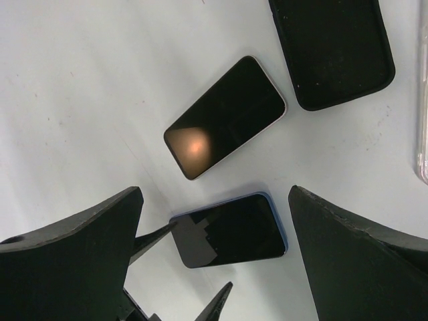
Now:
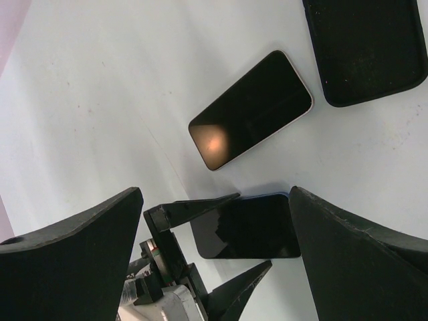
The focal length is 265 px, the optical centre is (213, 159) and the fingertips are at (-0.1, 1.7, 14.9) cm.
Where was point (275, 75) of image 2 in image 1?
[247, 79]
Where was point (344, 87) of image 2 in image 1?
[315, 91]
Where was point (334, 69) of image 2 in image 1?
[304, 73]
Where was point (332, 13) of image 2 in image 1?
[299, 17]
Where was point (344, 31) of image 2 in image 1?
[312, 35]
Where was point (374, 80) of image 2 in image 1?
[344, 83]
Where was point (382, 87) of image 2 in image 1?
[352, 89]
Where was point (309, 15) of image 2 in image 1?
[277, 20]
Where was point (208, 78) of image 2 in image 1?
[180, 86]
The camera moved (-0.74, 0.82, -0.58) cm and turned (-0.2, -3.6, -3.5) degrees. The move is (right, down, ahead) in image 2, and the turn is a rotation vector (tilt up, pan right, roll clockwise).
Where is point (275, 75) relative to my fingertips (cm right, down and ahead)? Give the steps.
Match in image 1: (247, 79)
Lens distortion: small
Without the rotation = (247, 79) rotated by (0.2, 3.6, 3.5) degrees = (269, 80)
Disparity in x = 269 − 275 = -6 px, too small to triangulate
Depth by eye ≈ 26.3 cm
Right of the camera = (x − centre x) × depth / focal length = (275 − 213) × 26.3 / 265 = 6.2 cm
Down from the camera = (y − centre y) × depth / focal length = (75 − 159) × 26.3 / 265 = -8.3 cm
Offset = (right, down, depth) − fingertips = (6.2, -8.3, 26.3) − (-0.1, 1.7, 14.9) = (6.3, -10.0, 11.4) cm
Would closing now pinch that exact spot? no
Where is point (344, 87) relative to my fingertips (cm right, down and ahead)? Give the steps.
Match in image 1: (315, 91)
Lens distortion: small
Without the rotation = (315, 91) rotated by (0.2, 3.6, 3.5) degrees = (339, 95)
Disparity in y = 95 − 87 = 8 px, too small to triangulate
Depth by eye ≈ 23.0 cm
Right of the camera = (x − centre x) × depth / focal length = (344 − 213) × 23.0 / 265 = 11.4 cm
Down from the camera = (y − centre y) × depth / focal length = (87 − 159) × 23.0 / 265 = -6.2 cm
Offset = (right, down, depth) − fingertips = (11.4, -6.2, 23.0) − (-0.1, 1.7, 14.9) = (11.5, -7.9, 8.1) cm
Would closing now pinch that exact spot? no
